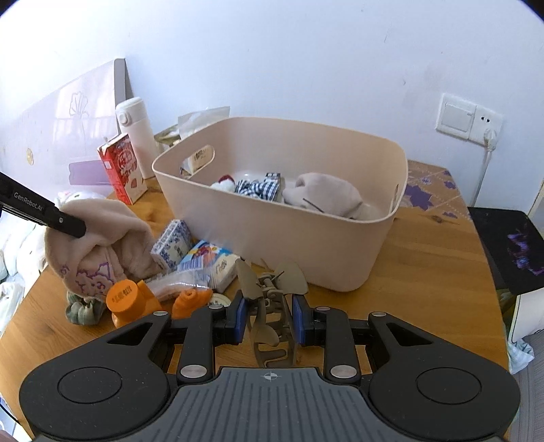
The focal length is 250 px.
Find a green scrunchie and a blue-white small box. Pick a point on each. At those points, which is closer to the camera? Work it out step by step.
Green scrunchie: at (83, 311), depth ≈ 23.5 cm
Blue-white small box: at (173, 246), depth ≈ 28.5 cm
Depths: 23.5 < 28.5
Closer to the camera: green scrunchie
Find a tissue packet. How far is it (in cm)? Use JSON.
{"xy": [211, 260], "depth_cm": 28.1}
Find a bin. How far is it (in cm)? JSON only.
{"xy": [306, 245], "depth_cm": 23.4}
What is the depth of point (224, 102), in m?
0.569
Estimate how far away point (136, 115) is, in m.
0.373
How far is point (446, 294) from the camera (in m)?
0.244
